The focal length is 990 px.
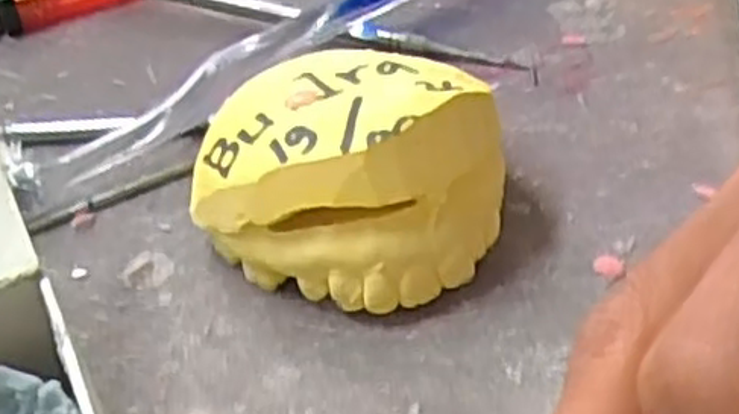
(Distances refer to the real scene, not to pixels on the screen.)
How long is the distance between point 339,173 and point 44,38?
0.500 feet

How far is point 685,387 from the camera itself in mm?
103

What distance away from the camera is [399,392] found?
0.175 metres

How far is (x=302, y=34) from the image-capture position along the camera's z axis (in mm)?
253

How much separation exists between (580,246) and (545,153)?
0.107 ft

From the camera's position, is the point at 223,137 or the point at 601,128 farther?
the point at 601,128

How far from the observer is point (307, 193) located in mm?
179

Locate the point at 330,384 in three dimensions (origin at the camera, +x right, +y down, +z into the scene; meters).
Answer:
(-0.007, 0.032, 0.178)

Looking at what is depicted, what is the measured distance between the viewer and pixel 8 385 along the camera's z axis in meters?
0.148

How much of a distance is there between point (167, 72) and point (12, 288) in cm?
12.8

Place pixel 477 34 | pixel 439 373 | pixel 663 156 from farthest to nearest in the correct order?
1. pixel 477 34
2. pixel 663 156
3. pixel 439 373

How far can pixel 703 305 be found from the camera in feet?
0.351

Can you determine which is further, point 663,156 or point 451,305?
point 663,156

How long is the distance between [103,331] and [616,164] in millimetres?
115

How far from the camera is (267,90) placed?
0.200 m

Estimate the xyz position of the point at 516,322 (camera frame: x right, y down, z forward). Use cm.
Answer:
(2.8, 2.2, 18.6)

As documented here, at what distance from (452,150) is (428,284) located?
2.6cm

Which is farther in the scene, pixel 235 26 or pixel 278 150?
pixel 235 26

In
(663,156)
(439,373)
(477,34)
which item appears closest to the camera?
(439,373)

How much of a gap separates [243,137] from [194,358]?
0.140 ft

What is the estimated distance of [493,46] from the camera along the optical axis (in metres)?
0.265

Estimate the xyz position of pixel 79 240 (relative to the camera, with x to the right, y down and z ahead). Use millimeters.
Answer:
(-62, 7, 218)

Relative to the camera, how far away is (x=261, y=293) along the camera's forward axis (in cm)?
19.8
